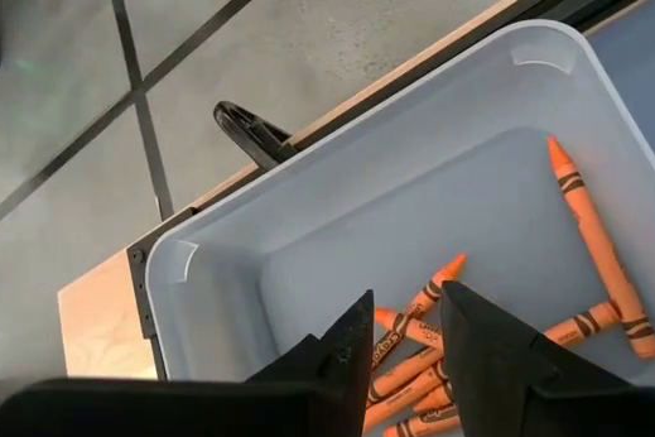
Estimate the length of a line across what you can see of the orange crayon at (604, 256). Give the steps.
Actual span: about 9.3 cm
Edges: (549, 137), (651, 356)
Span in pixels = sqrt((651 - 549)^2 + (356 - 137)^2) = 242 px
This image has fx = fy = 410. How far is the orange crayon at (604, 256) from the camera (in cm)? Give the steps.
Distance = focal length * actual span / span in pixels = 410 * 9.3 / 242 = 15.8 cm
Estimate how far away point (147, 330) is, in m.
0.24
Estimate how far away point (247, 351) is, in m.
0.20
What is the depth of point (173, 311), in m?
0.18
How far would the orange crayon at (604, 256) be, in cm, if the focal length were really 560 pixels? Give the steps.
Distance = focal length * actual span / span in pixels = 560 * 9.3 / 242 = 21.5 cm
